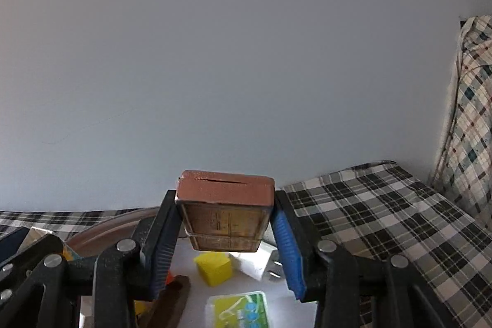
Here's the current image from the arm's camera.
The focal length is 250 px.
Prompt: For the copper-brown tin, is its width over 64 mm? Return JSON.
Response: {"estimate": false}

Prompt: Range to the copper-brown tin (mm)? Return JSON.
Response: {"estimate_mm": 102}

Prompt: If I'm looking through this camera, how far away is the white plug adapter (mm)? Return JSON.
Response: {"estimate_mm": 219}

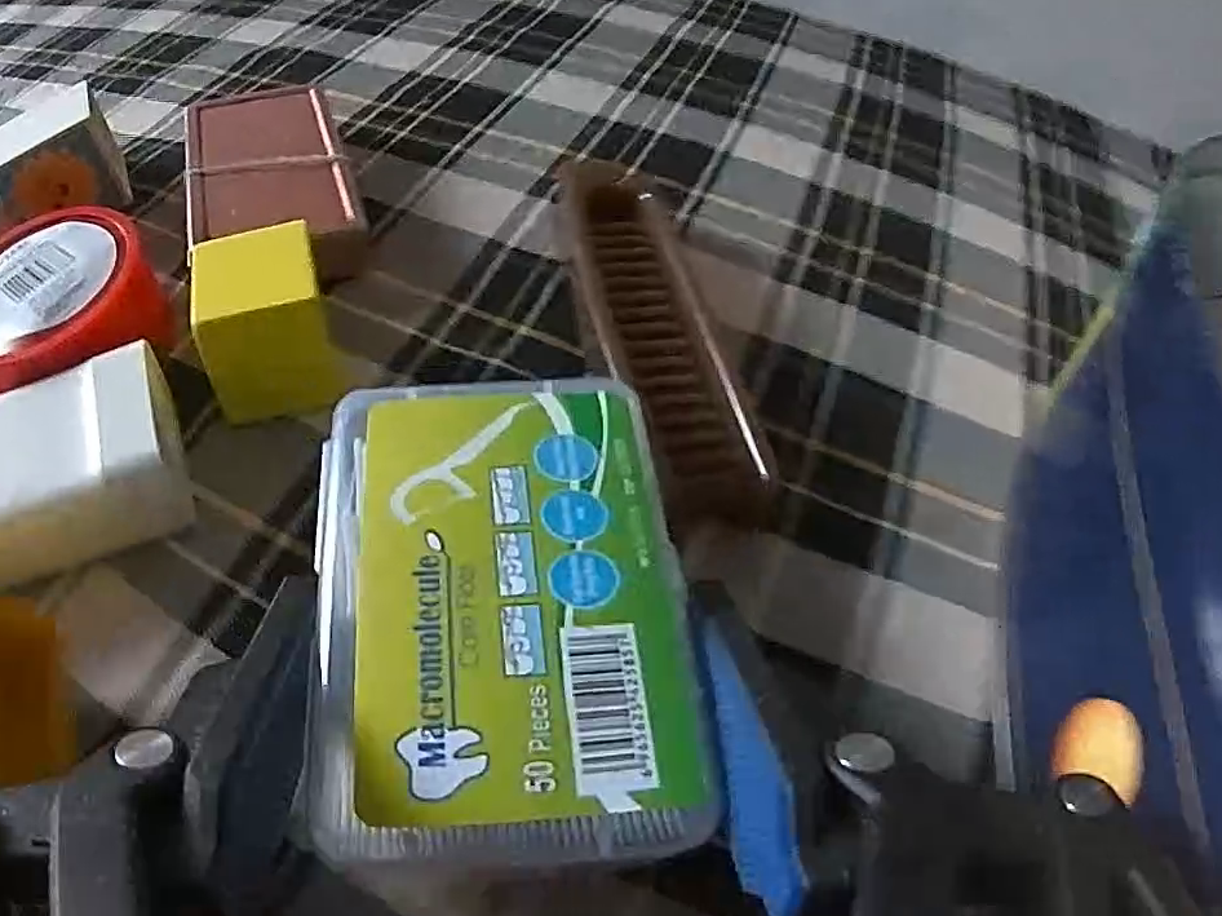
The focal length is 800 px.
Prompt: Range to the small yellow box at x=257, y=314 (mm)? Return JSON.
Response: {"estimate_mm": 141}

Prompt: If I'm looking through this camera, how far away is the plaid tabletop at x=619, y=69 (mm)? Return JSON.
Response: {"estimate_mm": 257}

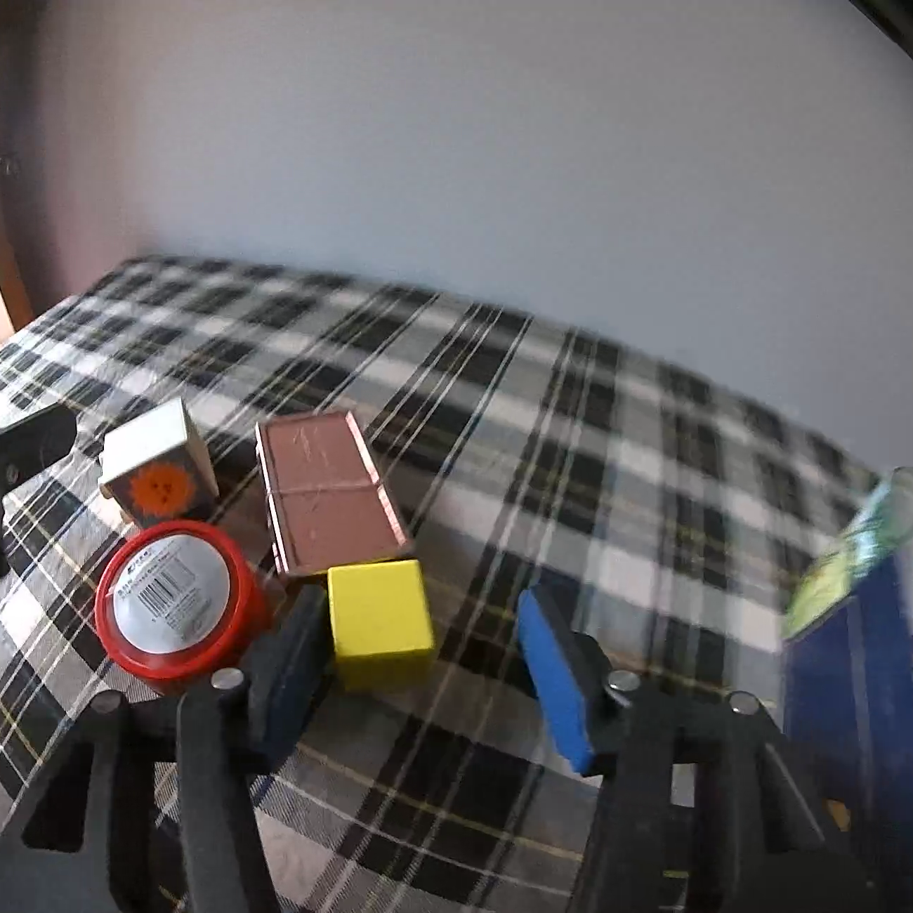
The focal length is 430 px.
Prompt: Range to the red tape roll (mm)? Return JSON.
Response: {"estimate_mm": 104}

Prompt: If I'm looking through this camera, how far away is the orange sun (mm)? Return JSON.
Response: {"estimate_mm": 134}

